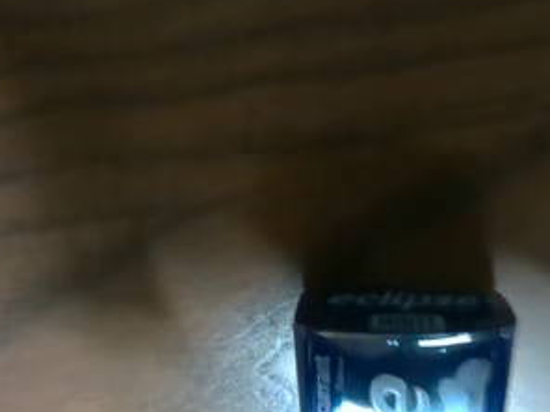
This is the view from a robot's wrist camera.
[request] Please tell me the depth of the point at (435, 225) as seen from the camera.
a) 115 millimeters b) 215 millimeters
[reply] a)
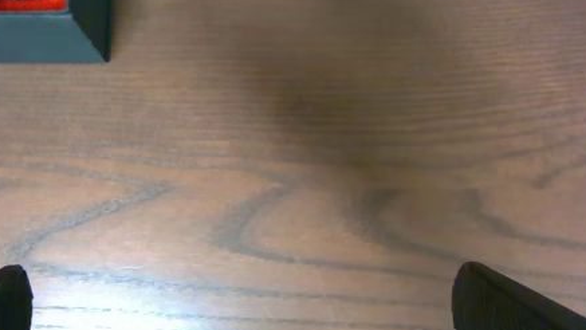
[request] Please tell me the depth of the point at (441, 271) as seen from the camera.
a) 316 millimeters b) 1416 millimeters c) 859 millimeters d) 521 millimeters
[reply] a)
